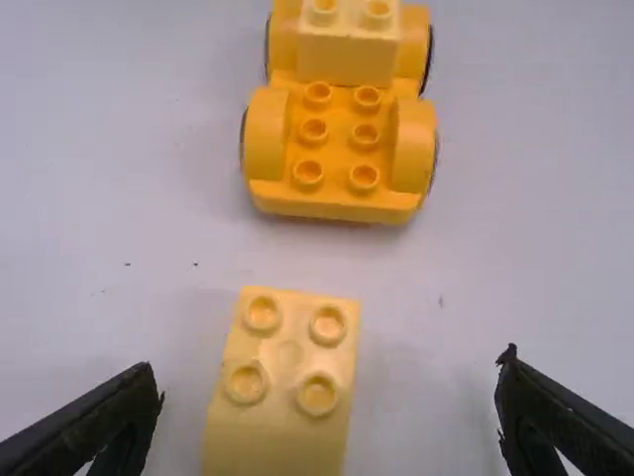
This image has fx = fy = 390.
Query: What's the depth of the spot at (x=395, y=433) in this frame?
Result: Around 10.5 centimetres
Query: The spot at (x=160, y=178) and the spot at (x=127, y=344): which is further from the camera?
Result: The spot at (x=160, y=178)
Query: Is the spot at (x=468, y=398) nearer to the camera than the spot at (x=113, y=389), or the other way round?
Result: The spot at (x=113, y=389)
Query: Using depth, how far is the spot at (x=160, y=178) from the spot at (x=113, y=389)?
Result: Around 8.2 centimetres
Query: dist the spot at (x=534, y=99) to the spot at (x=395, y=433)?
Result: Around 14.6 centimetres
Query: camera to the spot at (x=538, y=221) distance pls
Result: Around 13.7 centimetres
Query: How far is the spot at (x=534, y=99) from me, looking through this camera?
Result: Around 16.4 centimetres
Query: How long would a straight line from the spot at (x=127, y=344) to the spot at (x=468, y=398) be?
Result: Around 10.0 centimetres
